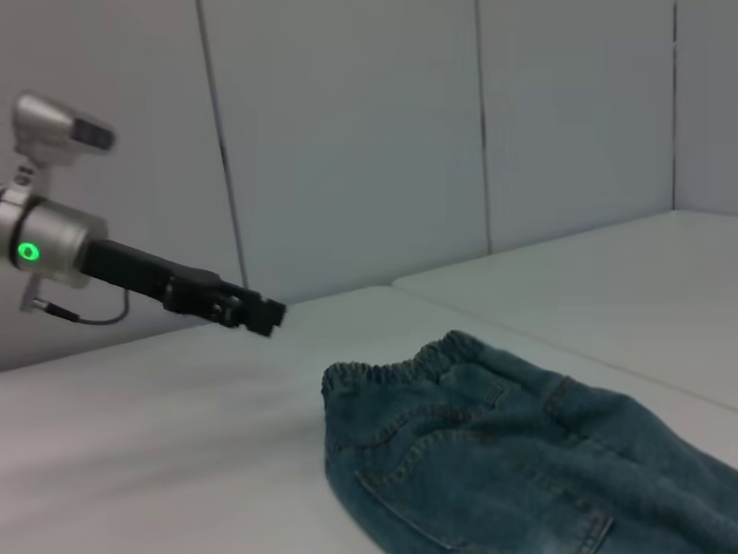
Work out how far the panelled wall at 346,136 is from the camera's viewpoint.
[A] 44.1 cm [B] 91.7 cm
[B]
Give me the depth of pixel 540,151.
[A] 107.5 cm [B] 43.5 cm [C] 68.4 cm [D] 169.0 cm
[A]
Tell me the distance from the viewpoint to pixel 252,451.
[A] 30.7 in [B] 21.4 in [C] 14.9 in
[B]
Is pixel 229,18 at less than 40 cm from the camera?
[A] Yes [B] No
[B]
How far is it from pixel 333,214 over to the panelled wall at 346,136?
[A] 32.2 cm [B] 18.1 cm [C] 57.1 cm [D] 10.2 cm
[D]
